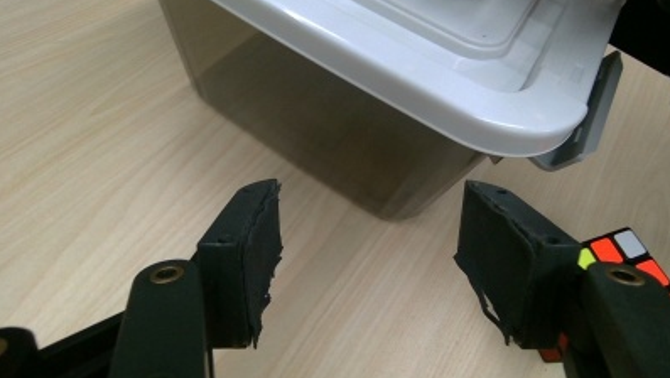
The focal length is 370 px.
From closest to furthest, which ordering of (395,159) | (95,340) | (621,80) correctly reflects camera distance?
(95,340)
(395,159)
(621,80)

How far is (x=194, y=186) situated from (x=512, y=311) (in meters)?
0.211

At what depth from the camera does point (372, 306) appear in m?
0.221

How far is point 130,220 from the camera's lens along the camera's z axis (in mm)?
223

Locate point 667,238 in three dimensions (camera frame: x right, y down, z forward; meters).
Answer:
(0.262, 0.039, 0.282)

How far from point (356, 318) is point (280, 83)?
0.463 ft

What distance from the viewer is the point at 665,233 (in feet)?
0.931

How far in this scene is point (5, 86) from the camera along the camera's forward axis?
0.253 metres

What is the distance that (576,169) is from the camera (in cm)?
30.2

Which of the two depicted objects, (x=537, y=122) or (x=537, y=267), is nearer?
(x=537, y=267)

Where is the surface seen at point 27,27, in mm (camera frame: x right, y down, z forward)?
(-233, -122, 281)

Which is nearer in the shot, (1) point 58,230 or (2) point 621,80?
(1) point 58,230

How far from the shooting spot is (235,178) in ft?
0.814

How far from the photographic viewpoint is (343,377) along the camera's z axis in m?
0.200

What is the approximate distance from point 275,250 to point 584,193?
295mm

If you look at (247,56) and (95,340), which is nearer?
(95,340)

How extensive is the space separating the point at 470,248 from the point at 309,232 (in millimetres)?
154

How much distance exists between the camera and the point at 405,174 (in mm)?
199

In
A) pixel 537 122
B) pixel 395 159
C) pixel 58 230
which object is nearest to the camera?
pixel 537 122

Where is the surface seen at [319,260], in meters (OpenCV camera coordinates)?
(-0.010, 0.045, 0.230)

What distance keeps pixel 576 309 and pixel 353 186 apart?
0.183 meters

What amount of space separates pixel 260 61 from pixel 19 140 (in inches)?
6.79

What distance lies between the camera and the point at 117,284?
0.670ft
